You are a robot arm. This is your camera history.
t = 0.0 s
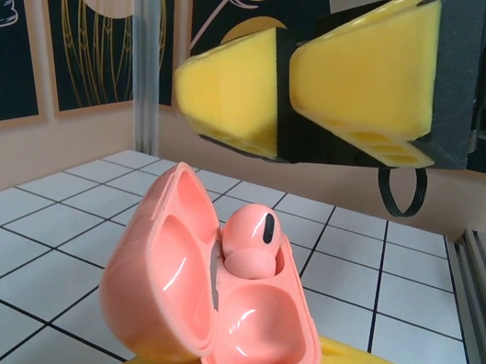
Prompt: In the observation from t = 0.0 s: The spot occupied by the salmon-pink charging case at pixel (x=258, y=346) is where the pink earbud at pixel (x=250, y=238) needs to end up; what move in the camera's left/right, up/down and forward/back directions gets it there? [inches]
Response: right: 0.1 inches, down: 0.8 inches, back: 0.6 inches

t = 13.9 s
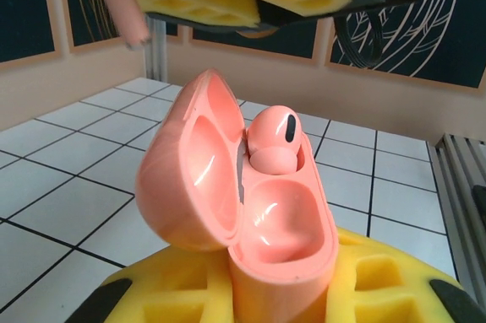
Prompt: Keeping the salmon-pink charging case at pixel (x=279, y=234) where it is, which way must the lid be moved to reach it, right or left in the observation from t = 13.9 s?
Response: right

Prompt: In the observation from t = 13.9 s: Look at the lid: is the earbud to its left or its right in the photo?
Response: right

